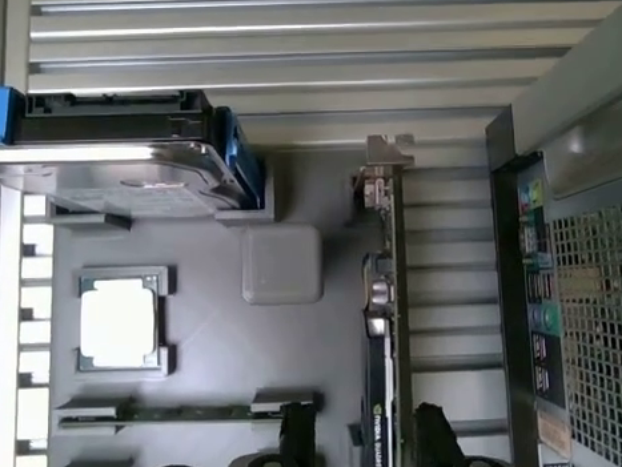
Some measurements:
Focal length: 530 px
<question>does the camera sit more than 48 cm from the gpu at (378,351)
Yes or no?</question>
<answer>No.</answer>
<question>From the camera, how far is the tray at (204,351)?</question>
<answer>31.9 cm.</answer>
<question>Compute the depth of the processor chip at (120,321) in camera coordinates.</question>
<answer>30.6 cm.</answer>
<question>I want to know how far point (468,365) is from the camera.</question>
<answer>32.4 cm.</answer>
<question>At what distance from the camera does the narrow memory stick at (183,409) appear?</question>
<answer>31.0 cm.</answer>
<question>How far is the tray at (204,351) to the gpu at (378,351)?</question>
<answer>12.2 cm.</answer>
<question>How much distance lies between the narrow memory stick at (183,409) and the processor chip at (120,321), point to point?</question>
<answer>6.3 cm.</answer>
